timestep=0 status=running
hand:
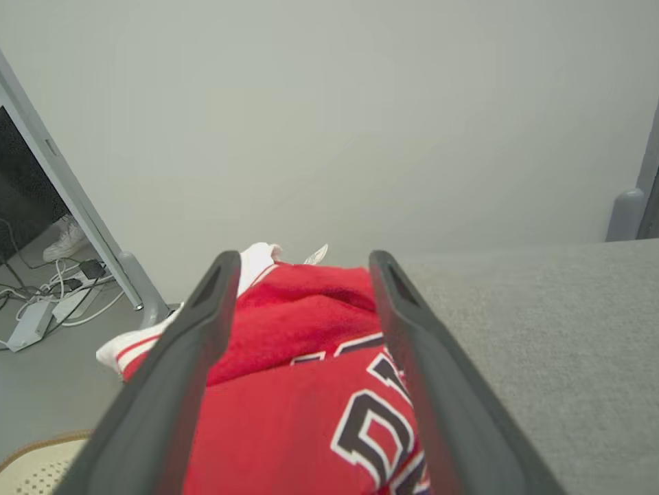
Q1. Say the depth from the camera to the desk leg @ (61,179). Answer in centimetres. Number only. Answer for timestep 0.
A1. 63.0

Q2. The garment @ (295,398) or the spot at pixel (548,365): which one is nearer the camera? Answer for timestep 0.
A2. garment @ (295,398)

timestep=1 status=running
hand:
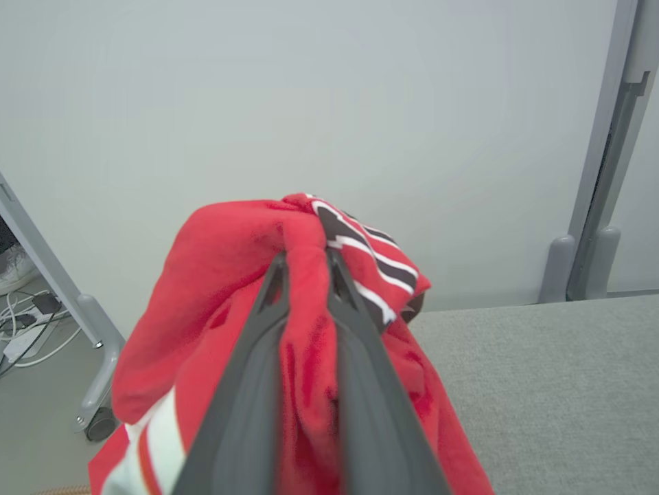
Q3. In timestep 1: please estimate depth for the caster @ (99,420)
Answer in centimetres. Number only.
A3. 71.1

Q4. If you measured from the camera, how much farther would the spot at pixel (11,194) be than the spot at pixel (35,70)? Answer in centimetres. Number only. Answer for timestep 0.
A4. 70.3

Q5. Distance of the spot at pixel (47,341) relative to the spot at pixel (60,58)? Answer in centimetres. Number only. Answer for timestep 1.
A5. 92.2

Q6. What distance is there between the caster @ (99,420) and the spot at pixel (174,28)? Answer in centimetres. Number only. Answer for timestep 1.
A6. 79.5

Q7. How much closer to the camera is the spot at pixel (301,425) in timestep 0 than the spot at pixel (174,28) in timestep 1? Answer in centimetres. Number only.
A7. 31.3

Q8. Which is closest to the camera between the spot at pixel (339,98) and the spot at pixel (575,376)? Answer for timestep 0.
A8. spot at pixel (575,376)

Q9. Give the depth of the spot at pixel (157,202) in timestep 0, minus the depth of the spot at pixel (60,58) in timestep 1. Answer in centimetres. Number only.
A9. 19.7

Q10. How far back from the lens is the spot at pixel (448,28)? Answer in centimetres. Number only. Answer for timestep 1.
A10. 43.0

